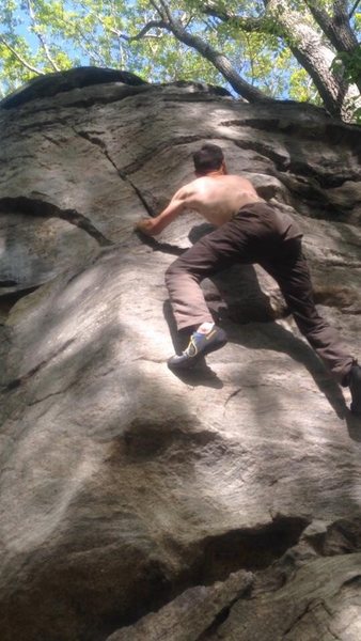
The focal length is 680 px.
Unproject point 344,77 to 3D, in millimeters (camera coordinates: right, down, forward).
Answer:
(2295, -3401, 9461)

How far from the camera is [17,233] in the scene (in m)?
8.09

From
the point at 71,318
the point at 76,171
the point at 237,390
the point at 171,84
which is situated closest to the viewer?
the point at 237,390

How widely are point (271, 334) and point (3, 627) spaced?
3.15 m

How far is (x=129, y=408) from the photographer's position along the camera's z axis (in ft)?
15.4

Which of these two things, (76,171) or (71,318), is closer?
(71,318)

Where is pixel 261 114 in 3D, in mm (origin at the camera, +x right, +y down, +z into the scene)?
(1158, -2951, 9703)

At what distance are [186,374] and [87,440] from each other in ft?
2.90

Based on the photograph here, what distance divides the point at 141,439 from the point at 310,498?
1171 mm

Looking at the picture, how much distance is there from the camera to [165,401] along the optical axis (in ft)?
15.5

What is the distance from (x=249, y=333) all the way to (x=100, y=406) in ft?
5.38

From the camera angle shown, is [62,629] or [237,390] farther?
[237,390]

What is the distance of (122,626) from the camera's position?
4023 mm

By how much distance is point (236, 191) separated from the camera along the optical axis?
5.97 meters

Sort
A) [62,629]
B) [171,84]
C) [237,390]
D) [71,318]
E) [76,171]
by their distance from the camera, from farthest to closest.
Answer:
[171,84] > [76,171] > [71,318] > [237,390] > [62,629]

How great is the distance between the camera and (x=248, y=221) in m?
5.59

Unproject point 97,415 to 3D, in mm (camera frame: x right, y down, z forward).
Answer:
(-588, 671, 4801)

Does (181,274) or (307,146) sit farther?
(307,146)

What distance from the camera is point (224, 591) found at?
373 cm

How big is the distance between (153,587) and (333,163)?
22.3 feet

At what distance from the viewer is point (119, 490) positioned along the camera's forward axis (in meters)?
4.29

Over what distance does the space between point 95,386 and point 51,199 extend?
3.88m

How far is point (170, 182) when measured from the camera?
806cm
